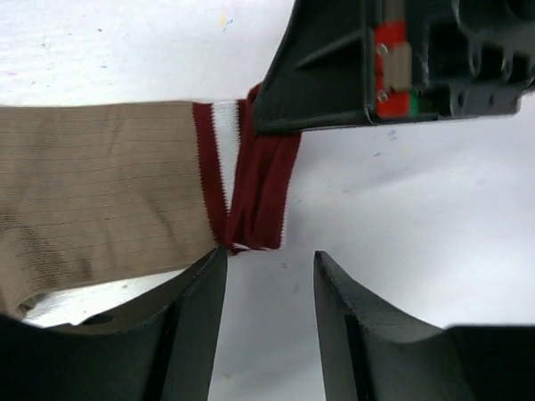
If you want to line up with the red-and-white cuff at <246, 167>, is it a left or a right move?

left

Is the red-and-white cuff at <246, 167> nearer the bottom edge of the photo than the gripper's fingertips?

no

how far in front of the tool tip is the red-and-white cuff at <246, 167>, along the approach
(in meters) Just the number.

0.041

